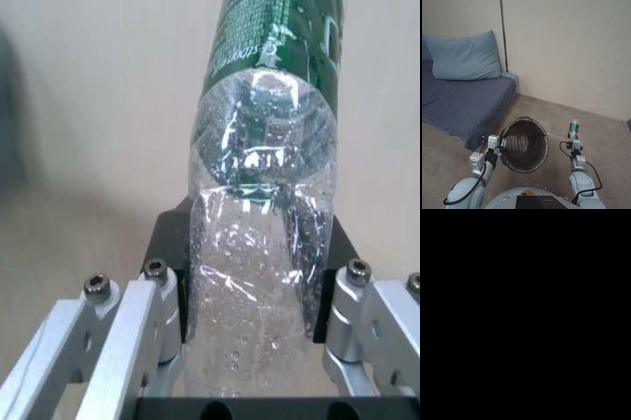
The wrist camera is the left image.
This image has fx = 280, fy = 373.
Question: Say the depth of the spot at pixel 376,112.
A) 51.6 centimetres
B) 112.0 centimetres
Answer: A)

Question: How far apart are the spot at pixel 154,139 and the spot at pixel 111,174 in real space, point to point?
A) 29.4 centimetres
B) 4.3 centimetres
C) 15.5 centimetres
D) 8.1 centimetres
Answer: C)

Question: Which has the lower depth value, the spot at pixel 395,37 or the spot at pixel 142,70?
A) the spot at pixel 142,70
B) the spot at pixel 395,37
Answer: B)

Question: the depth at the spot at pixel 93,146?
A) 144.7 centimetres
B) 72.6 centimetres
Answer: B)

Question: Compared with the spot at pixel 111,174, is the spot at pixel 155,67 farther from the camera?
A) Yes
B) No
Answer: B)

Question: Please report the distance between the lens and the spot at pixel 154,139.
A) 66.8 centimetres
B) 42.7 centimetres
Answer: A)

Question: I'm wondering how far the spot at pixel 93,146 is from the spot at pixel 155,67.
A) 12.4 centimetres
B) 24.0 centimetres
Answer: B)

